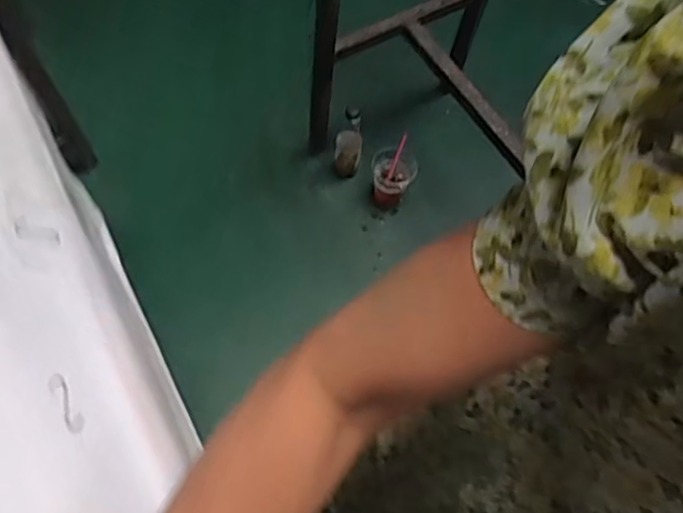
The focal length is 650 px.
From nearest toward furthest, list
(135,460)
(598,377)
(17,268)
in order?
(598,377) → (135,460) → (17,268)

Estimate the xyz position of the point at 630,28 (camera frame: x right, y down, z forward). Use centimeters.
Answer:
(9.7, -7.7, 21.5)

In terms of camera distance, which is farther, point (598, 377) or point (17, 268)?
point (17, 268)

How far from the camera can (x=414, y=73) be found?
1376mm

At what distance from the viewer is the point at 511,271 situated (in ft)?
0.857

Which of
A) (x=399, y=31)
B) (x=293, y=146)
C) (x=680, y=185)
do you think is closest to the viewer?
(x=680, y=185)

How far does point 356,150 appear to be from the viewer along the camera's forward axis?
4.507 feet

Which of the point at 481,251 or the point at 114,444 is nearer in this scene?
the point at 481,251

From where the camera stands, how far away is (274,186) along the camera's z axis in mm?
1420

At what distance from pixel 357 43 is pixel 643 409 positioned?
3.440 ft

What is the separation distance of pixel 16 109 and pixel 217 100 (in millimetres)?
1010

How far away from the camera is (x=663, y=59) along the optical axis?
7.38 inches

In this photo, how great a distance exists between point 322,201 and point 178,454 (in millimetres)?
1046

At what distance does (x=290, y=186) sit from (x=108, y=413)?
101.6 centimetres

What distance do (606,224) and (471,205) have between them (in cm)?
117.2

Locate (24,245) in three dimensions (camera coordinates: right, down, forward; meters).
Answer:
(-0.246, -0.009, 0.495)

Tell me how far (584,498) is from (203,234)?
1202 mm

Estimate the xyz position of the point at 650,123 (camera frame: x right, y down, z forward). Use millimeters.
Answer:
(100, -44, 209)

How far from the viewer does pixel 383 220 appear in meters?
1.406

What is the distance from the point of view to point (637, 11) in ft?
0.698

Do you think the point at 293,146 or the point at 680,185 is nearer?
the point at 680,185

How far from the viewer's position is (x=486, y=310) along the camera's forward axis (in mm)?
272

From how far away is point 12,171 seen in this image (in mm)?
521
